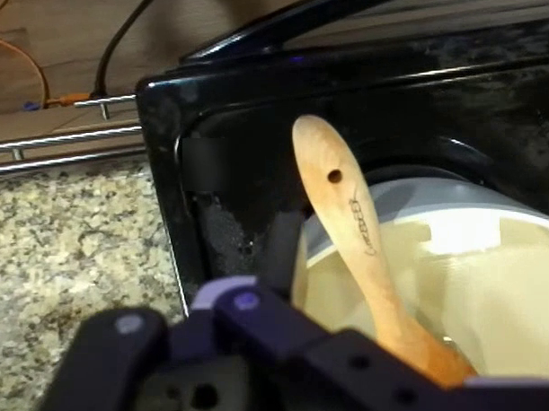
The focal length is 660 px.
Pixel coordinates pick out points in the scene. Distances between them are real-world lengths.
* **distance point (252, 258) to point (241, 372):** 312 millimeters.
* **point (57, 275) depth from viewpoint:** 495 millimeters.
* **est. distance point (408, 250) to point (371, 183):** 47 millimeters.
* **point (241, 372) depth estimate:** 117 millimeters.
* **point (252, 258) depth:** 429 millimeters.
* **point (408, 250) depth (from camera):** 397 millimeters.
* **point (371, 183)-to-point (48, 4) depth gap:** 865 millimeters.
* **point (87, 10) camera distance:** 1264 millimeters.
